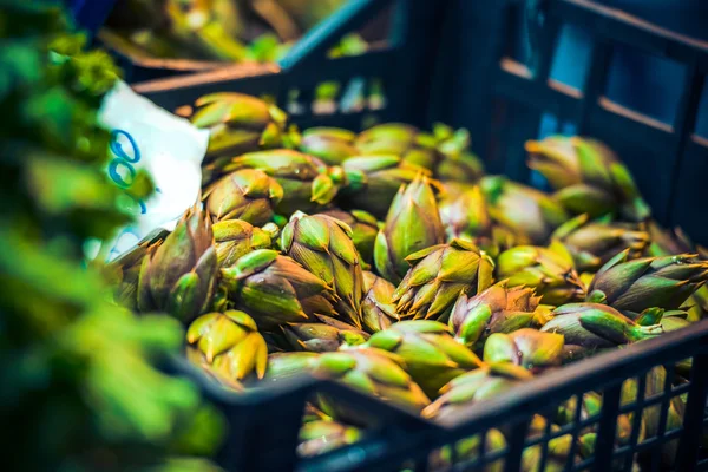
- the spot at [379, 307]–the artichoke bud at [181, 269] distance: 0.21 m
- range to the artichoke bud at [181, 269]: 1.15 m
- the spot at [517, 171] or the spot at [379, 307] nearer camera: the spot at [379, 307]
